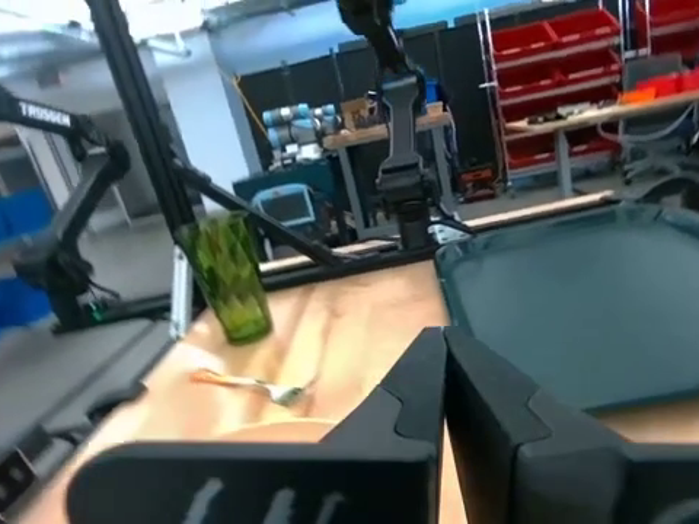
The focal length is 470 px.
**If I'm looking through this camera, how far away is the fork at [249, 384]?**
Estimated at 488 millimeters.

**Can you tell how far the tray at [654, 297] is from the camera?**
Estimated at 436 millimeters.

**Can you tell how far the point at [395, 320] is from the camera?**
About 543 millimeters.

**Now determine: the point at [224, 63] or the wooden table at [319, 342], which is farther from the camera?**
The point at [224, 63] is further.

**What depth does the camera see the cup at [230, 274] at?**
Around 558 millimeters.

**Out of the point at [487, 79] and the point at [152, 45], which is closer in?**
The point at [487, 79] is closer to the camera.

